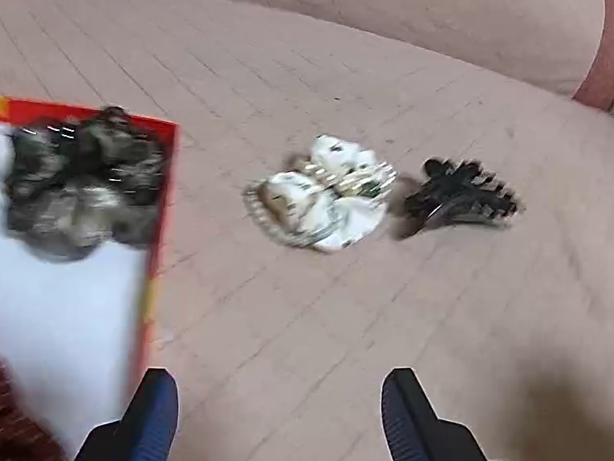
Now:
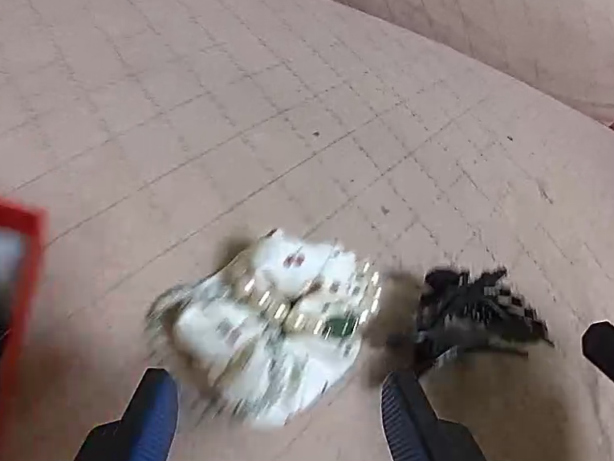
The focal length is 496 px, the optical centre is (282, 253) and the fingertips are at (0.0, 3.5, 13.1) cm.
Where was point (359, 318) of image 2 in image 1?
[382, 187]
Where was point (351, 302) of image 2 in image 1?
[375, 176]
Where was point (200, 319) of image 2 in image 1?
[282, 180]
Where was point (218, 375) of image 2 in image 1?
[298, 212]
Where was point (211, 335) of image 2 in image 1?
[291, 186]
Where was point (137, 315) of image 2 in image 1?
[239, 190]
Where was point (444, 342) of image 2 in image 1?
[440, 203]
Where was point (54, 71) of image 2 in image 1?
[150, 64]
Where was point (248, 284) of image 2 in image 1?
[307, 166]
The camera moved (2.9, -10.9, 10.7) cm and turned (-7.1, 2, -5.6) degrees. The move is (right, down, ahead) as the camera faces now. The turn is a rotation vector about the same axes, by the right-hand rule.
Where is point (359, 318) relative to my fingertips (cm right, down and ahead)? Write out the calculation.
In image 1: (382, 187)
Lens distortion: small
Corrected for the turn = (382, 187) rotated by (7.1, -2, 5.6) degrees = (375, 133)
Parallax in y = 133 - 318 = -185 px
Pixels from centre = 133 - 253 = -120 px
Depth = (focal length · move down - pixels from centre · move ahead) / parallax = (496 · (-10.9) - (-120) · 10.7) / (-185) = (-5406.4 - (-1284)) / (-185) = -4122.4 / (-185) = 22.3 cm
Right of the camera ≈ 3.6 cm
Down from the camera ≈ 3.0 cm
From the fingertips = (right, down, depth) - fingertips = (3.6, 3.0, 22.3) - (0.0, 3.5, 13.1) = (3.6, -0.5, 9.2) cm
Is that point where the fingertips would close? no
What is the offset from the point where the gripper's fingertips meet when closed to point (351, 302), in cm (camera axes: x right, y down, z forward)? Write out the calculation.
In image 1: (375, 176)
Lens distortion: small
Corrected for the turn = (375, 176) rotated by (7.1, -2, 5.6) degrees = (370, 121)
Parallax in y = 121 - 302 = -181 px
Pixels from centre = 121 - 253 = -132 px
Depth = (focal length · move down - pixels from centre · move ahead) / parallax = (496 · (-10.9) - (-132) · 10.7) / (-181) = (-5406.4 - (-1412.4)) / (-181) = -3994 / (-181) = 22.1 cm
Right of the camera = (x - centre x) · depth / focal length = (351 - 282) · 22.1 / 496 = 3.1 cm
Down from the camera = (y - centre y) · depth / focal length = (302 - 253) · 22.1 / 496 = 2.2 cm
From the fingertips = (right, down, depth) - fingertips = (3.1, 2.2, 22.1) - (0.0, 3.5, 13.1) = (3.1, -1.3, 9.0) cm
Is that point where the fingertips would close? no
